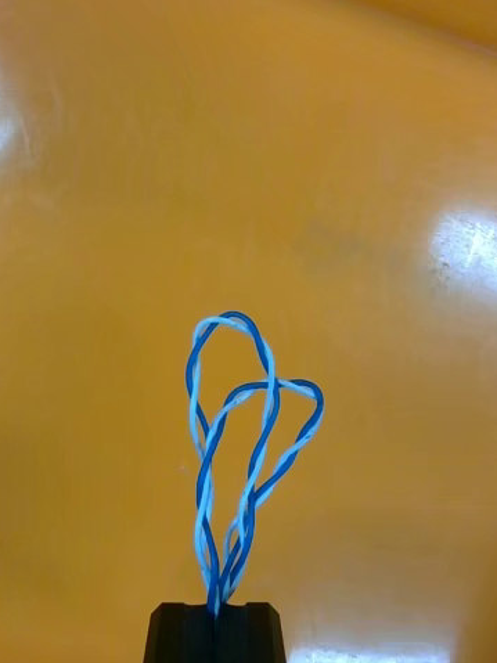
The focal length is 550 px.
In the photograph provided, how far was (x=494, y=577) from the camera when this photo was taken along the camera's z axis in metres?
0.194

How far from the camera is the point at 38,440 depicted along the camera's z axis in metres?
0.165

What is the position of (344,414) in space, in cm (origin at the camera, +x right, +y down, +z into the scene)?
(3.0, 2.7, 17.6)

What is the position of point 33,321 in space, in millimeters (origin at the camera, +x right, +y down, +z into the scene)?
(-64, -3, 159)

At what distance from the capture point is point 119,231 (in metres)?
0.158

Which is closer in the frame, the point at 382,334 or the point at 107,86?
the point at 107,86

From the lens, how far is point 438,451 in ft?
0.597

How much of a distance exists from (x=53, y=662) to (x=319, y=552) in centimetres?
9.9

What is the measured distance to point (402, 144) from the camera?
16.3 centimetres

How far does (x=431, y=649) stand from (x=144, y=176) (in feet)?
0.626

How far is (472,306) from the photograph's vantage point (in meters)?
0.174

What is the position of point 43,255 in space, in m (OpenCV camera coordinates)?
(-0.060, -0.022, 0.157)

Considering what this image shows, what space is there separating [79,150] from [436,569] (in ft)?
0.590

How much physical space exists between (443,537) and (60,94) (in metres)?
0.185

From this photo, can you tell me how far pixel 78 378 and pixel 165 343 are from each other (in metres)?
0.029

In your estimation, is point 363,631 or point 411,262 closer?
point 411,262

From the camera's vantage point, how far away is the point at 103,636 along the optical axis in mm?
179

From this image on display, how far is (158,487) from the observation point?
172 millimetres

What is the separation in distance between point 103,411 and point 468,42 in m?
0.150

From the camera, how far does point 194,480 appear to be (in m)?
0.173
